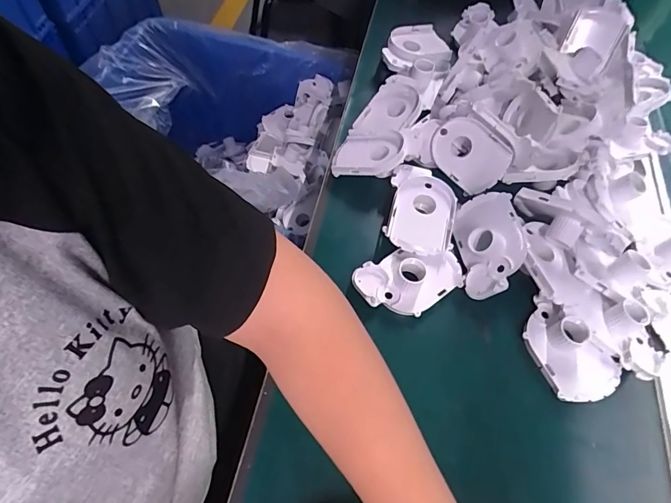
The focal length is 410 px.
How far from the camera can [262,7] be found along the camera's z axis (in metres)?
1.180

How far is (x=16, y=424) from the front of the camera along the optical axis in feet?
0.667

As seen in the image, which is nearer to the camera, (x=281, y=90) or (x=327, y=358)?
(x=327, y=358)

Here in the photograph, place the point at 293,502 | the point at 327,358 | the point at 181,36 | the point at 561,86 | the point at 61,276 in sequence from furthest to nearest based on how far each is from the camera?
the point at 181,36, the point at 561,86, the point at 293,502, the point at 327,358, the point at 61,276

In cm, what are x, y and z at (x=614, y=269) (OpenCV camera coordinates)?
(27.5, 1.8, 40.8)

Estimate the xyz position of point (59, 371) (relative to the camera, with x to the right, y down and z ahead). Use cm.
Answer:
(-14.2, 6.2, 21.3)

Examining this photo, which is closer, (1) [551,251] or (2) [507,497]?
(2) [507,497]

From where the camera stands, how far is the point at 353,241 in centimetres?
43.0

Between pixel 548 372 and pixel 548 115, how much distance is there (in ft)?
0.878

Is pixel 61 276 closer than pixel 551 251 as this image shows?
Yes

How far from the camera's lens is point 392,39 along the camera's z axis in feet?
1.824

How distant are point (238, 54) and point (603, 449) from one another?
813 mm

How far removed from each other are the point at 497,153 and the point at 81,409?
43.5cm

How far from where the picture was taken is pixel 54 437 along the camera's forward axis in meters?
0.217

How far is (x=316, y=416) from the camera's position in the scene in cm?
27.9

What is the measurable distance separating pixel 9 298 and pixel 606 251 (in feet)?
1.567

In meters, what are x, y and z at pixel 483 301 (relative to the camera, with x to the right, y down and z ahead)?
(0.145, 0.049, 0.404)

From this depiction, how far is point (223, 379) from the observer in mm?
516

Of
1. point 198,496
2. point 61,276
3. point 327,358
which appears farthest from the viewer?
point 198,496

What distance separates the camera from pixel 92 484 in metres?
0.246

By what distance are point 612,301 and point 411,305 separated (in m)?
0.193

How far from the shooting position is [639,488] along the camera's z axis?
0.341m

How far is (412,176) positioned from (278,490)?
0.321 m
